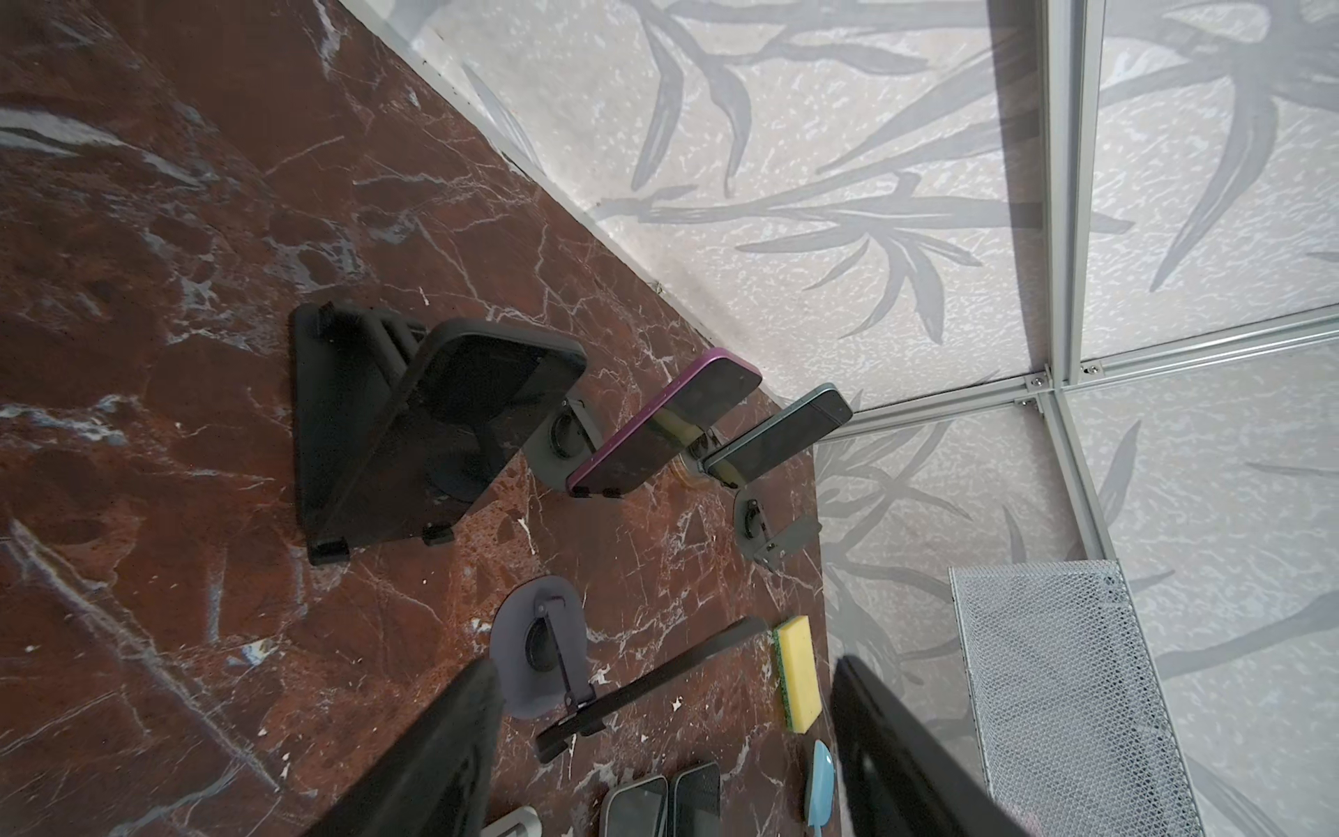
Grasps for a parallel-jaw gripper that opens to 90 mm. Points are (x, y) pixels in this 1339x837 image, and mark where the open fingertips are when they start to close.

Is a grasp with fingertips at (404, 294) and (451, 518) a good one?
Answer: Yes

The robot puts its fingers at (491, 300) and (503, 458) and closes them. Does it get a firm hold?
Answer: Yes

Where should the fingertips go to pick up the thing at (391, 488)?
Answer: [[469, 293], [570, 476]]

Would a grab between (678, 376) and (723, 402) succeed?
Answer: No

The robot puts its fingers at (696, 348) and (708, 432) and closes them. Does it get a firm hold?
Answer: Yes

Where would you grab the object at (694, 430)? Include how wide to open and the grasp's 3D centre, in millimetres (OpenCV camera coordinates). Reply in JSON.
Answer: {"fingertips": [[695, 348], [733, 451]], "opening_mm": 73, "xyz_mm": [32, -10, 324]}

